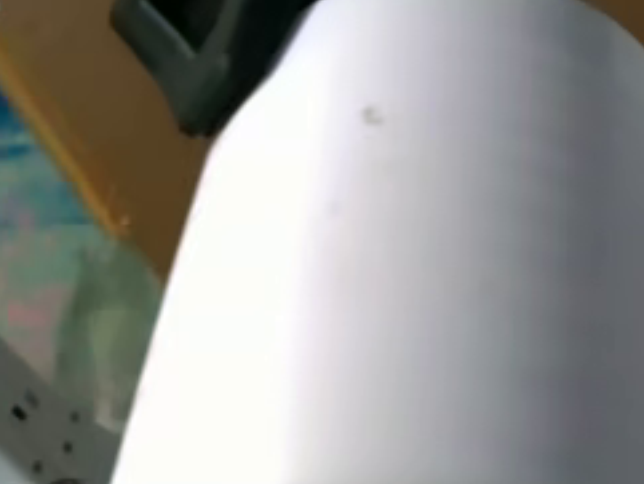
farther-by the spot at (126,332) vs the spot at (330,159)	977 millimetres
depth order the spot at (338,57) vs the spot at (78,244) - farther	the spot at (78,244)
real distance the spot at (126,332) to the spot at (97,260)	95 millimetres
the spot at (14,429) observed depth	441 millimetres
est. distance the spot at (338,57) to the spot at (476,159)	25 millimetres
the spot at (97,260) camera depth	1035 millimetres
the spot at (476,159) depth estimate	83 millimetres
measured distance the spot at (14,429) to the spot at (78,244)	605 millimetres
